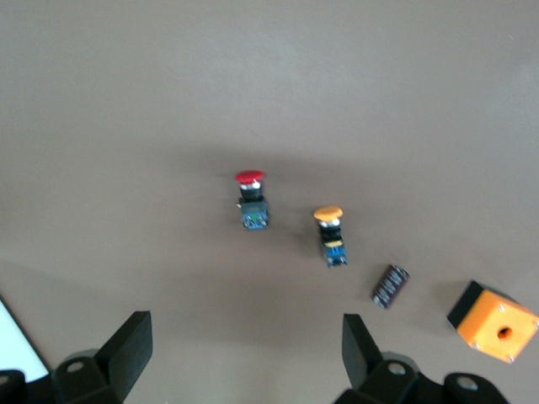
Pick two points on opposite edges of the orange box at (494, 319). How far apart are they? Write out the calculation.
Physical size ≈ 8.8 cm
Opposite edges: (475, 349), (509, 297)
Apparent size = sqrt((509 - 475)^2 + (349 - 297)^2) = 62 px
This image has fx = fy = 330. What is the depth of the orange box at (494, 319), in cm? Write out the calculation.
Depth = focal length * physical size / apparent size = 330 * 8.8 / 62 = 46.8 cm
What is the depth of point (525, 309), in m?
0.460
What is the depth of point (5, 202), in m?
0.469
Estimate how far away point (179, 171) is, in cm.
45.4
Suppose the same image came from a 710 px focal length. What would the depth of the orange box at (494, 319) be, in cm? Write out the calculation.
Depth = focal length * physical size / apparent size = 710 * 8.8 / 62 = 100.8 cm
